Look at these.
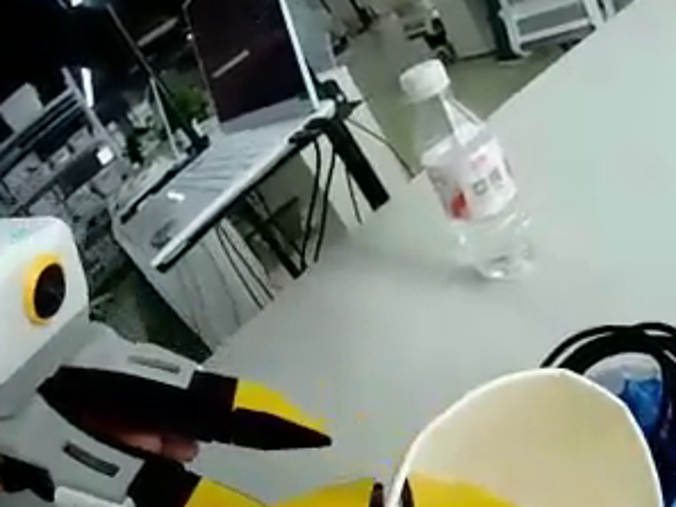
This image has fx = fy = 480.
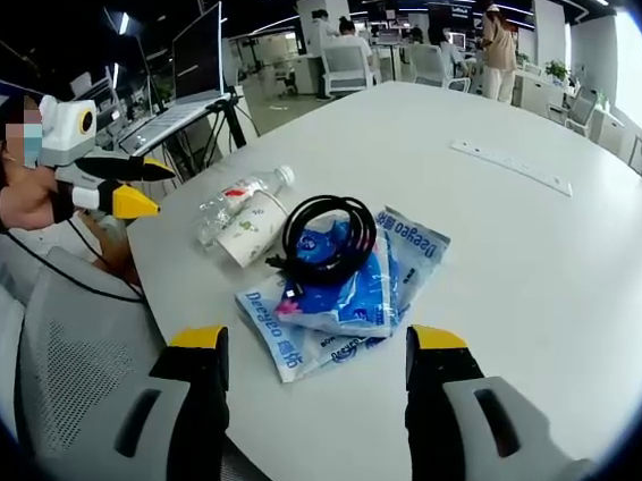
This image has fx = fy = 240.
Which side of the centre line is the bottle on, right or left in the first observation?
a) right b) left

a)

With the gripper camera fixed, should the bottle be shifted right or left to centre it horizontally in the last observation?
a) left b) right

b)

